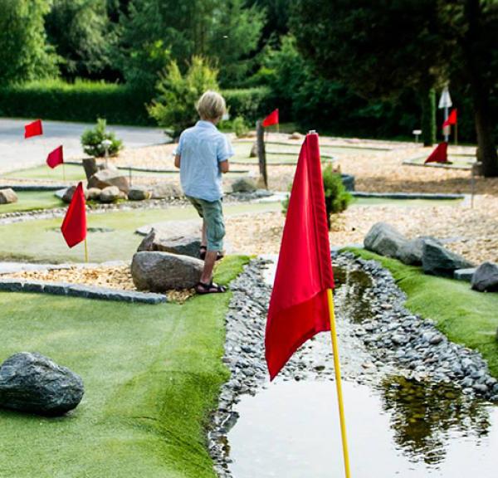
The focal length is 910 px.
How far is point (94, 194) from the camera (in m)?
16.89
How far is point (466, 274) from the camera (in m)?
9.73
